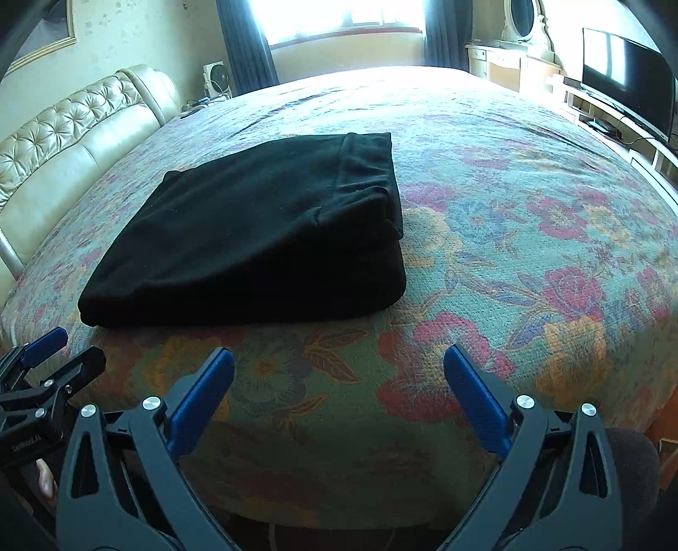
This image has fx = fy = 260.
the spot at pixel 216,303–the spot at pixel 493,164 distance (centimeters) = 33
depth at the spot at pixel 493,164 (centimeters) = 26
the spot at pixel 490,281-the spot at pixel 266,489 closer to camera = spot at pixel 266,489
